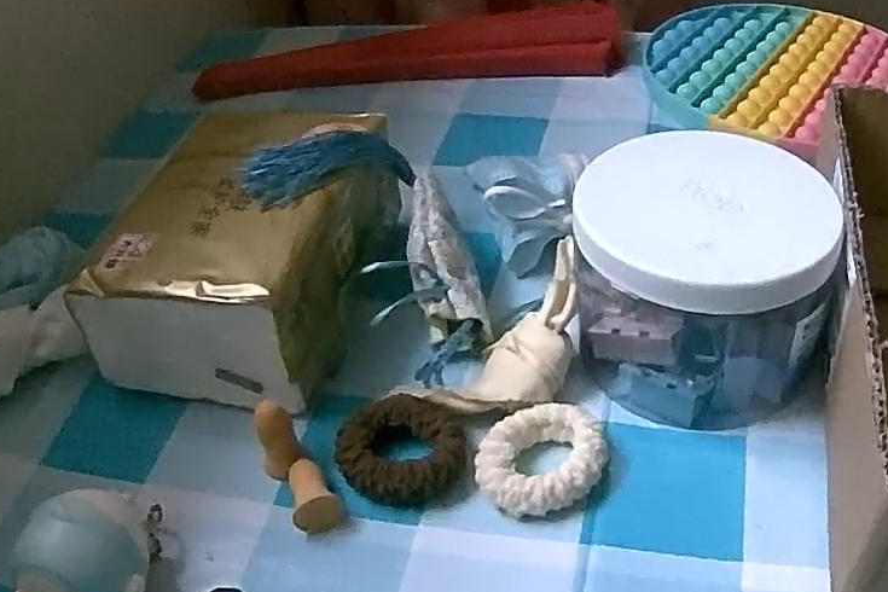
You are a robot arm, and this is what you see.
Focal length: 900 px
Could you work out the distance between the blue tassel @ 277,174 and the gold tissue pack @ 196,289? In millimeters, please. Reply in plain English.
The vector from the blue tassel @ 277,174 to the gold tissue pack @ 196,289 has a length of 66 mm.
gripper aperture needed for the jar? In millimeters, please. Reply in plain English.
The jar is roughly 89 mm across.
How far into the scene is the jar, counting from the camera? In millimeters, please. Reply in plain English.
The camera is separated from the jar by 301 mm.
